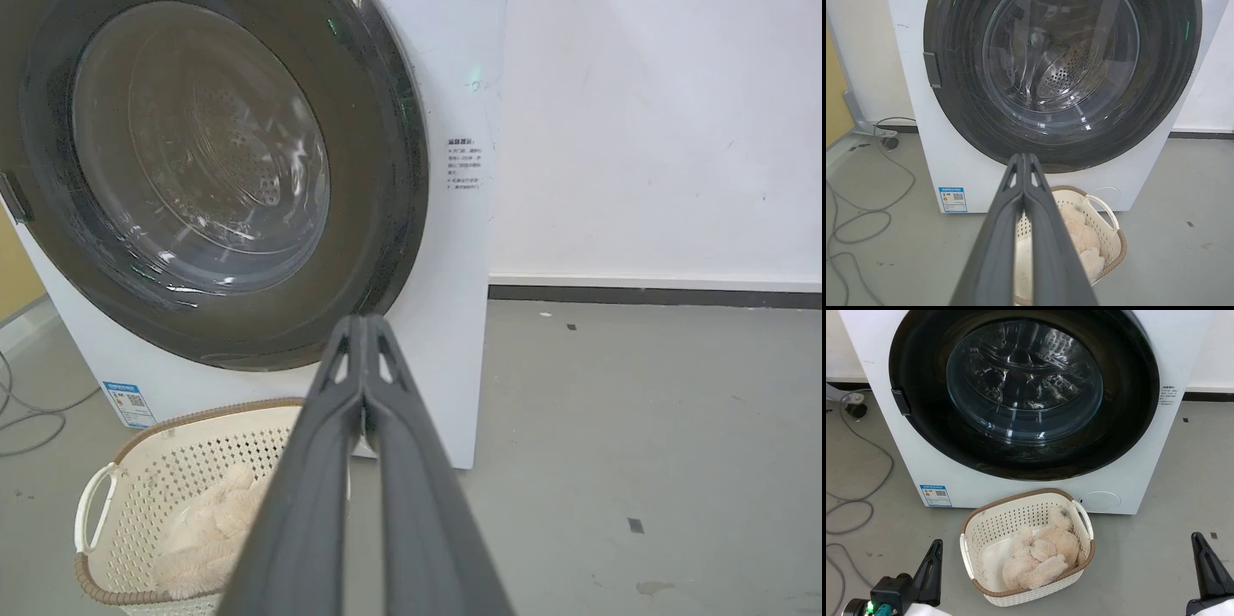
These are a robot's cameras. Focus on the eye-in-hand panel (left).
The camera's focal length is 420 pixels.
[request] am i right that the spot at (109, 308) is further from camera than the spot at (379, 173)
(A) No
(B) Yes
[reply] (B)
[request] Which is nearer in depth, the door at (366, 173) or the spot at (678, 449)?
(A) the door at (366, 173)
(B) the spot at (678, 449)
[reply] (A)
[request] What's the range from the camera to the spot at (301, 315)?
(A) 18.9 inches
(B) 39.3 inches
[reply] (A)
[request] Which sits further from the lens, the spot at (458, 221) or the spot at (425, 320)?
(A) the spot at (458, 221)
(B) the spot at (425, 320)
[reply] (B)
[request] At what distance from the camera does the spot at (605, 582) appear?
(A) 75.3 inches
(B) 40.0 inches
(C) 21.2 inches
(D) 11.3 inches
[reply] (C)
